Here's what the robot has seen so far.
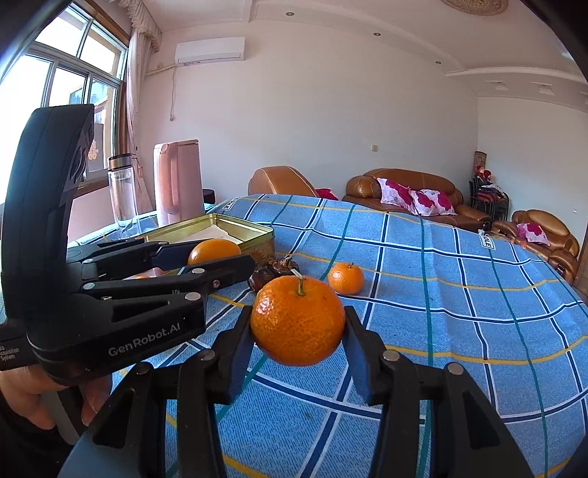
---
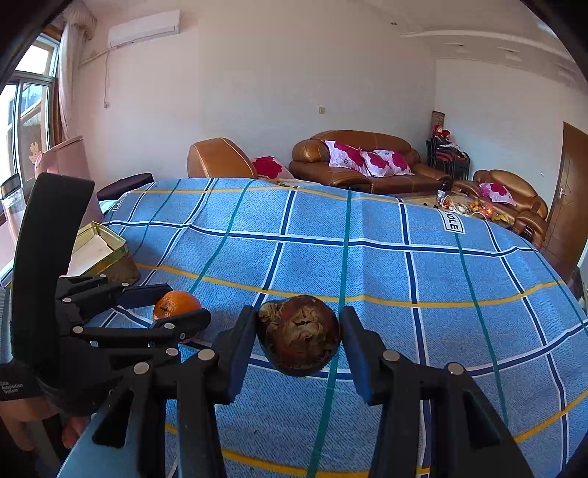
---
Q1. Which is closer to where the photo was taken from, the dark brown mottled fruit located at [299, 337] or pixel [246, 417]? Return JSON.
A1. {"result": "dark brown mottled fruit located at [299, 337]"}

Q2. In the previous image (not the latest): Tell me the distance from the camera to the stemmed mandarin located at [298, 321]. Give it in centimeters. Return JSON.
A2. {"result_cm": 9}

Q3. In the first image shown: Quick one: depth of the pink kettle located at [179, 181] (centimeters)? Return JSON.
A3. {"result_cm": 46}

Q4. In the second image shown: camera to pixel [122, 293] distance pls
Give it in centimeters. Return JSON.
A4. {"result_cm": 14}

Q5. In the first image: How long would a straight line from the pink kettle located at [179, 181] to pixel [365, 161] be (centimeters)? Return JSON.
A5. {"result_cm": 272}

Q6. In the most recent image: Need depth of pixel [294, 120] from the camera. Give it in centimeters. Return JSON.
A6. {"result_cm": 235}

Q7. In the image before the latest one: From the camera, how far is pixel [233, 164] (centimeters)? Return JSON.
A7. {"result_cm": 237}

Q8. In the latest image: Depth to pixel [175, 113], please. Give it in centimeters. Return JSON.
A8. {"result_cm": 176}

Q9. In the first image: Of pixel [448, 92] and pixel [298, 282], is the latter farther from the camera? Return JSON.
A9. {"result": false}

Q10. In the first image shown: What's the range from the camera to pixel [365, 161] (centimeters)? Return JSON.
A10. {"result_cm": 269}

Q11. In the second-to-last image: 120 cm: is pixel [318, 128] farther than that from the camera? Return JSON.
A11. {"result": true}

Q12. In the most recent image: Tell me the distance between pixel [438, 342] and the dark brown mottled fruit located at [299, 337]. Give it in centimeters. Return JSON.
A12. {"result_cm": 15}

